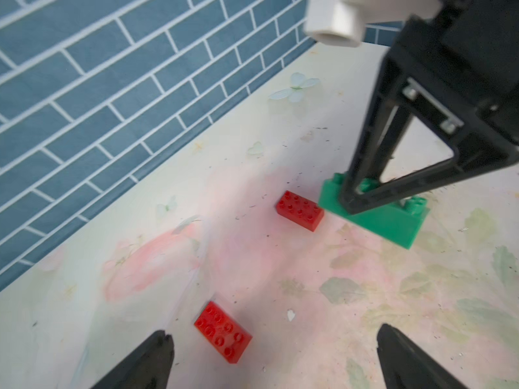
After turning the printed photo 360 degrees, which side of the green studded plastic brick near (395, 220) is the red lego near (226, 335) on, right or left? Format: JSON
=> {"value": "left"}
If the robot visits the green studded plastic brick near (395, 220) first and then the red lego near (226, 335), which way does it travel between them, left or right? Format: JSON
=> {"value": "left"}
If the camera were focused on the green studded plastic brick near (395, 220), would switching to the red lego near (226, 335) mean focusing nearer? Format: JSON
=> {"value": "no"}
